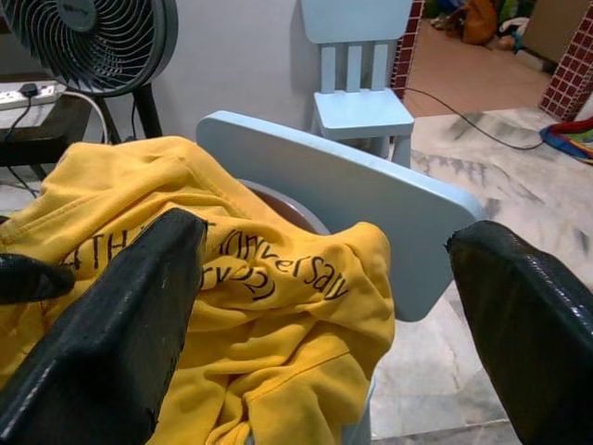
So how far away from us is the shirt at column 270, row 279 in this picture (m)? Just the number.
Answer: 0.289
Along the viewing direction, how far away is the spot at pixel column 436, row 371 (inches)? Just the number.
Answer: 36.5
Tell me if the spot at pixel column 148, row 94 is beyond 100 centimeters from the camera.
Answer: nope
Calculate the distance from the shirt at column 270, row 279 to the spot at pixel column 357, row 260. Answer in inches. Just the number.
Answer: 3.1
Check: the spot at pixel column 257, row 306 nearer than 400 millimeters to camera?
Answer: yep
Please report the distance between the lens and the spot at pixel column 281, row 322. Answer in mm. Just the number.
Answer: 298
